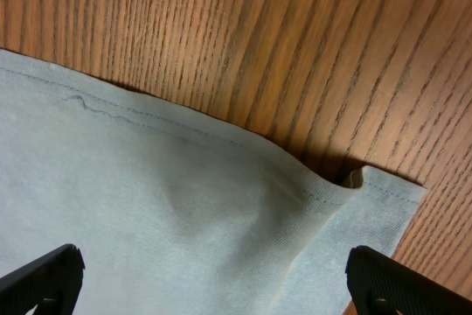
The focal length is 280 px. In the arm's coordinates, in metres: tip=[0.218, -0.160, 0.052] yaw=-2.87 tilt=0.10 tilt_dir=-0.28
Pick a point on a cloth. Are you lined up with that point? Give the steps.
Cloth: at (213, 231)
Spot straight below the gripper: (224, 178)
Offset right in the image ~ -0.005 m
Offset up in the image ~ -0.034 m
Image right, in the arm's axes = (cos(yaw), sin(yaw)) = (cos(-2.87), sin(-2.87)) = (-0.963, -0.268)
Image up, in the arm's axes = (-sin(yaw), cos(yaw)) = (0.268, -0.963)
Move = offset right * image right + offset up * image up = -0.005 * (-0.963, -0.268) + (-0.034) * (0.268, -0.963) = (-0.004, 0.034) m
Goal = tip + move = (0.218, -0.160) + (-0.004, 0.034) = (0.214, -0.126) m
Length of the move = sqrt((-0.004)**2 + 0.034**2) = 0.034 m
Lined up (within 0.02 m)? 0.034 >= 0.02, so no
